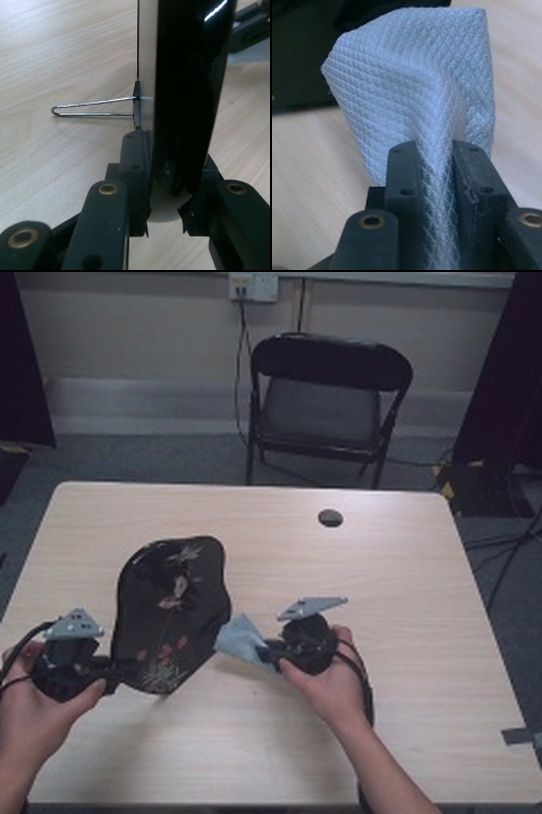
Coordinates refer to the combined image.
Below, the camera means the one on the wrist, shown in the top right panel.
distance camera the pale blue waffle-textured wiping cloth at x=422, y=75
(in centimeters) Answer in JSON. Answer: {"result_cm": 10.3}
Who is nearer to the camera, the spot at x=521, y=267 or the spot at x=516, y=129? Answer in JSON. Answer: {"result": "spot at x=521, y=267"}
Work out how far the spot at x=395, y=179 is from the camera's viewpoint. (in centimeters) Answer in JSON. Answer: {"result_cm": 8.3}
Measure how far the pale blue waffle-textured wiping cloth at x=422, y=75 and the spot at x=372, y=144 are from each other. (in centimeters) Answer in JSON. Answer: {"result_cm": 3.3}
